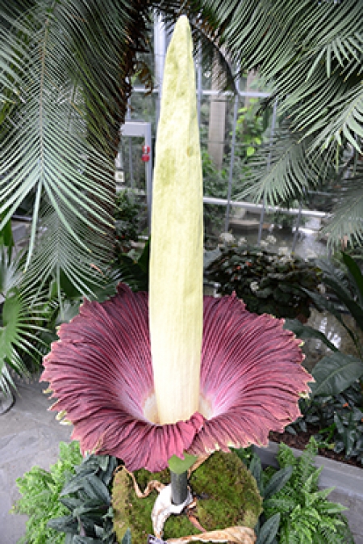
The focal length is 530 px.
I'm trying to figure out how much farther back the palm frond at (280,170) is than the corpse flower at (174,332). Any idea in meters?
1.38
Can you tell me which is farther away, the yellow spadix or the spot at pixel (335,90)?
spot at pixel (335,90)
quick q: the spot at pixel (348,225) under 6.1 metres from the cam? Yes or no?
Yes
